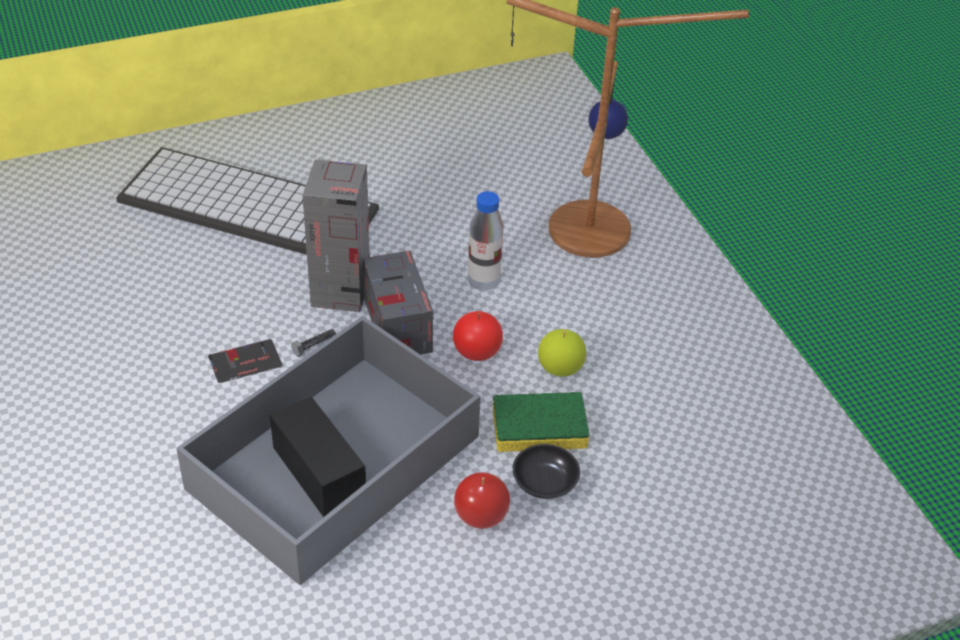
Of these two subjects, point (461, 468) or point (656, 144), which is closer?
point (461, 468)

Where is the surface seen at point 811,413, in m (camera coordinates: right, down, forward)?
(0.422, 0.119, 1.724)

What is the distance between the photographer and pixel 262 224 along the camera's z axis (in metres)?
1.926

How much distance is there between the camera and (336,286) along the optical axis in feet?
5.902

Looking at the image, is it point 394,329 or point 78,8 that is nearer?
point 394,329

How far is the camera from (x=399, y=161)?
2.068 metres

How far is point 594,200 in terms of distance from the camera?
6.287 ft

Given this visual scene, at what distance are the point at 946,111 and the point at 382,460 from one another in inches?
92.39

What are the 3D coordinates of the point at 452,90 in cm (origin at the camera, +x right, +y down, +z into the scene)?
(-4.5, -37.3, 220.7)

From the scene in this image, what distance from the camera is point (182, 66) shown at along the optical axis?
2.043m

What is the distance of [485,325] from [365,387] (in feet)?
0.565

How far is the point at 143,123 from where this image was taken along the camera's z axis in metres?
2.085

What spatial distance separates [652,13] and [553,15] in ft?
6.915

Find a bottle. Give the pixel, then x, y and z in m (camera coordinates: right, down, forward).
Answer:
[485, 243], at (0.007, -0.102, 1.808)

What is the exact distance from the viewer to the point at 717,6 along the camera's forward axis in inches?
149.04

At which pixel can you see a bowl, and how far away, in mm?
[546,471], 1636 mm

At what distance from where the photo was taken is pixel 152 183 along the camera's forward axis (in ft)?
6.506

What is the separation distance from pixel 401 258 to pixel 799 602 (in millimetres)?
669

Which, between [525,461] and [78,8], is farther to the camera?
[78,8]
